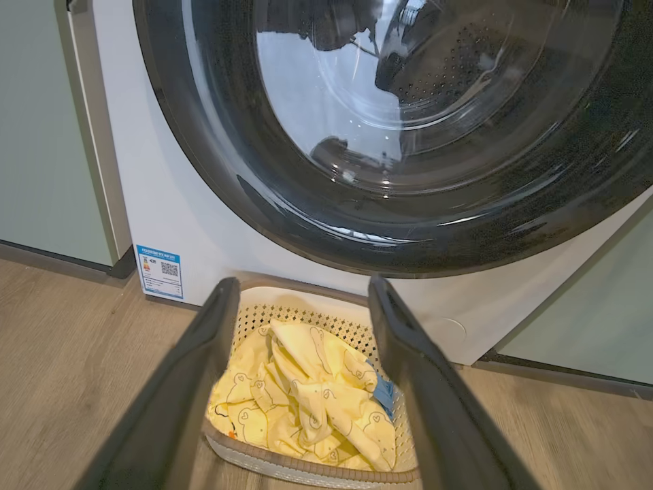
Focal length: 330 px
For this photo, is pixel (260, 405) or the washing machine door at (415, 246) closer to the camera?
The washing machine door at (415, 246) is closer.
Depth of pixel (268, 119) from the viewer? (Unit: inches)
Close to 12.7in.
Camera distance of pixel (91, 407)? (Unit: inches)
Roughly 17.4in.
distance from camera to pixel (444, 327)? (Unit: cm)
It's about 53.3cm away.
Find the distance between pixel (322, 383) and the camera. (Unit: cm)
Depth: 40.8cm.
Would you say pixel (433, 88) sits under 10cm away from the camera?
No.
